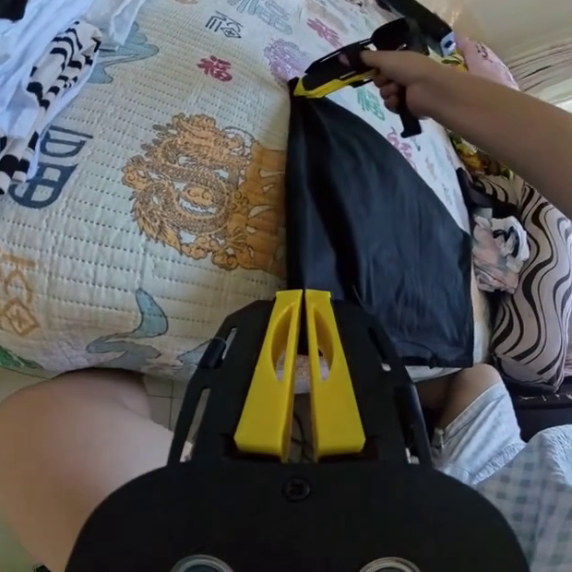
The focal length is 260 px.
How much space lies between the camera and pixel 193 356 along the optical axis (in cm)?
24.6

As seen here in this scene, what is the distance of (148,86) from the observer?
243 millimetres

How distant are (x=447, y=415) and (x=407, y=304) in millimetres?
442

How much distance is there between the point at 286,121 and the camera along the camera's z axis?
0.368 m

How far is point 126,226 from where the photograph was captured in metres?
0.207

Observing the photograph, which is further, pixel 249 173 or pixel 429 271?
pixel 429 271

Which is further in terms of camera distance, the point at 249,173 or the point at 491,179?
the point at 491,179

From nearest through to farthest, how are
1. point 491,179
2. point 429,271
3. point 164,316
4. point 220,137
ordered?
point 164,316
point 220,137
point 429,271
point 491,179

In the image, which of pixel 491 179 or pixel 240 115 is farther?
pixel 491 179

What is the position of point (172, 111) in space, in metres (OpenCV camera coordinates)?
(-0.144, -0.213, 0.261)

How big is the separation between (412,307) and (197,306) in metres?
0.397

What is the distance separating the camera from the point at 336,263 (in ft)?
1.095

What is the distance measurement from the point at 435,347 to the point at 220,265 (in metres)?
0.492

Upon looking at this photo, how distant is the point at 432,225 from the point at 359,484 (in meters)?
0.660

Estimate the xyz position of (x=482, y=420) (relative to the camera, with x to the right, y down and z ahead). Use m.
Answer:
(0.486, 0.341, 0.481)

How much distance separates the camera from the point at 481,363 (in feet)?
2.451

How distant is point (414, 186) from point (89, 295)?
637mm

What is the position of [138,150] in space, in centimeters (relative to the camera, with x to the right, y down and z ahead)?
(-15.9, -14.3, 23.1)

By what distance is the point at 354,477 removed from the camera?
4.7 cm

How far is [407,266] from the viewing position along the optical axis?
47.0cm

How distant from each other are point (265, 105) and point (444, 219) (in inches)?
21.69

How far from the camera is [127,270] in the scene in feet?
0.661

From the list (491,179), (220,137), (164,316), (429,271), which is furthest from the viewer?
(491,179)
